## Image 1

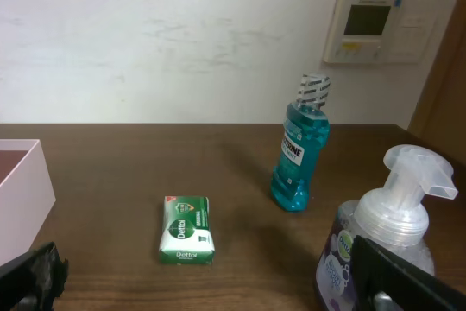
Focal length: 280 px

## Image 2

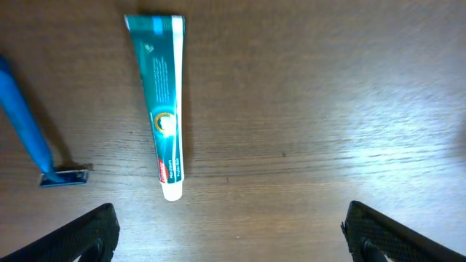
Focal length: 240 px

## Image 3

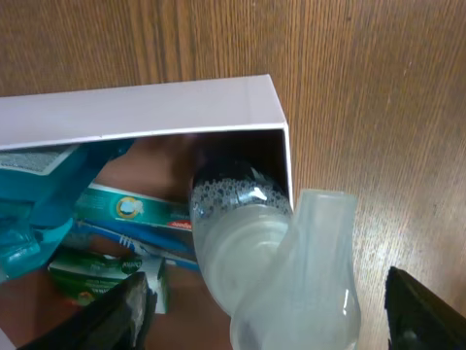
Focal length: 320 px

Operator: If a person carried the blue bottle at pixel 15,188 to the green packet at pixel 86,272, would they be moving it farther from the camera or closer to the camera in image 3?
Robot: farther
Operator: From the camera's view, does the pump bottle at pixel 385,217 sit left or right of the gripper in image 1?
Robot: right
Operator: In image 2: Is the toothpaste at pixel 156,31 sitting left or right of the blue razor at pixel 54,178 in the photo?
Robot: right
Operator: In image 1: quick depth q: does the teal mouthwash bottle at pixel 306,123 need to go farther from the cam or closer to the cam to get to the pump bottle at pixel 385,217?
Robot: closer
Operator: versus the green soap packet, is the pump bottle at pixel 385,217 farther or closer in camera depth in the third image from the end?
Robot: closer
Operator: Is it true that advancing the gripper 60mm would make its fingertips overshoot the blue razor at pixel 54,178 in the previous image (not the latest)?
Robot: no
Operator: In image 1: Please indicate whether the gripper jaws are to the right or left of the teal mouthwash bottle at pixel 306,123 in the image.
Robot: left
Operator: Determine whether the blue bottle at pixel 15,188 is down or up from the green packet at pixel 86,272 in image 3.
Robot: up
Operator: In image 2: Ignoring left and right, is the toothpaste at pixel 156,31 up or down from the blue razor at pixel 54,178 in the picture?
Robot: up
